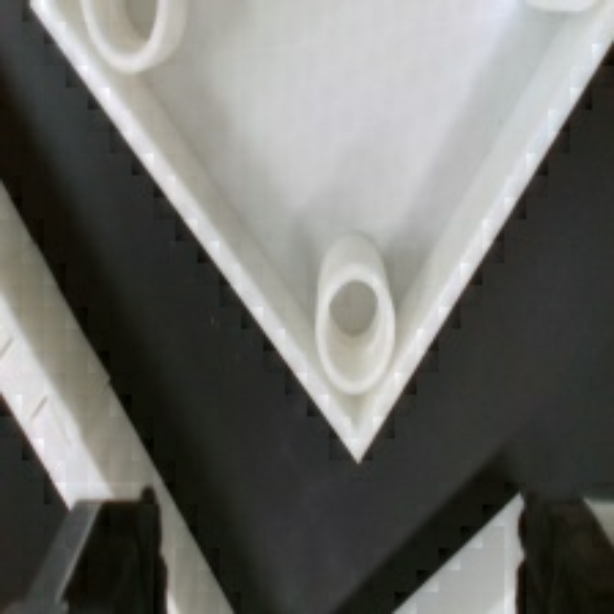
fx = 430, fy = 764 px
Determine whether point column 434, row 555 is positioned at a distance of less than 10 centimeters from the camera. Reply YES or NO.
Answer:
NO
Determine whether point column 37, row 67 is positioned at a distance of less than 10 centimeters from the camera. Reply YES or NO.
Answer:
NO
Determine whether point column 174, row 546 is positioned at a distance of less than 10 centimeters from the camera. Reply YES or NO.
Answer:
NO
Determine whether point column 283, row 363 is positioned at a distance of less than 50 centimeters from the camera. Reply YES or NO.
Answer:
YES
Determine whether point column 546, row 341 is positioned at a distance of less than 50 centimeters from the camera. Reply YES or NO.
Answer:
YES
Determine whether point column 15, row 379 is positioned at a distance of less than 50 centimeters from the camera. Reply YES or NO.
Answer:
YES
